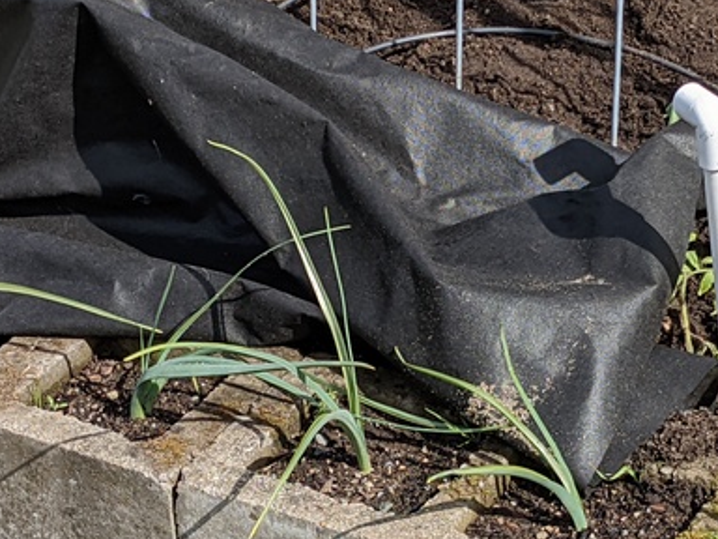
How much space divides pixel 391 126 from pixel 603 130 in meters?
0.71

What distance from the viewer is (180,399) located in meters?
2.60

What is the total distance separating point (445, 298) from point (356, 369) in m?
0.21

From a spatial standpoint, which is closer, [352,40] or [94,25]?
[94,25]

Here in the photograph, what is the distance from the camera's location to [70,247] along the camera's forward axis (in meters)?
2.74

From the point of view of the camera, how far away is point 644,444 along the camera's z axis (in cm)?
245

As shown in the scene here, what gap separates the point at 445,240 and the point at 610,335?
1.07 feet

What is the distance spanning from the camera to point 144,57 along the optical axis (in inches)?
105

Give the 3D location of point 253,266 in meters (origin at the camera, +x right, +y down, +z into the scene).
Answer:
(-0.15, 0.00, 2.66)

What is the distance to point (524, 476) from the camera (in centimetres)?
229

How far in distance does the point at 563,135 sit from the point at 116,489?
83cm

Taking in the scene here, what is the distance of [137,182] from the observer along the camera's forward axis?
2.78 m

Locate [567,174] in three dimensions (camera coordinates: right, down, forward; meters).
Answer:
(0.30, -0.14, 2.69)

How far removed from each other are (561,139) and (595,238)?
0.85 ft

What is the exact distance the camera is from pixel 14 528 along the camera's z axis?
256cm

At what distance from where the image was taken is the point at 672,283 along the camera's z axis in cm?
249

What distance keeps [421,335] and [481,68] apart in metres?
1.15

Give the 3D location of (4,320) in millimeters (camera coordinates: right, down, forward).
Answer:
(-495, 71, 2691)

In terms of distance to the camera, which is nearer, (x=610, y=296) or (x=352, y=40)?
(x=610, y=296)

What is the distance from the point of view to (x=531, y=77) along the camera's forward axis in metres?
3.45
